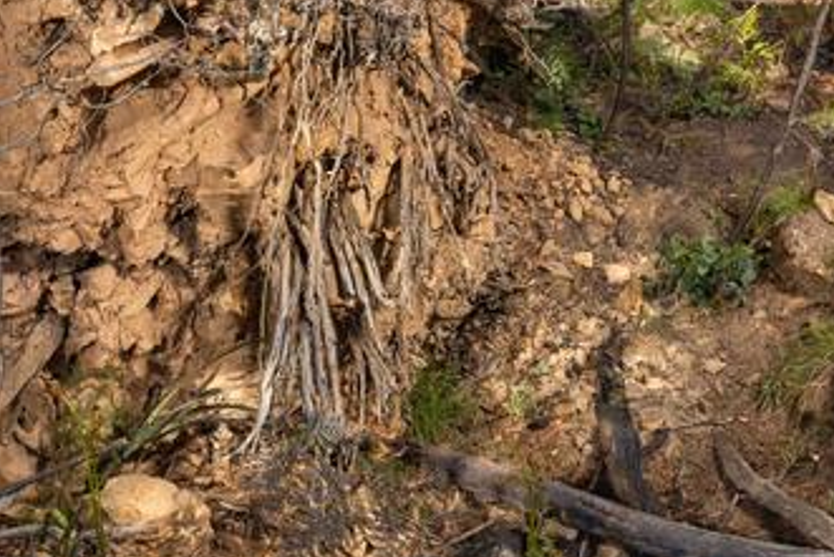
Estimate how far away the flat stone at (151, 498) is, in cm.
250.8
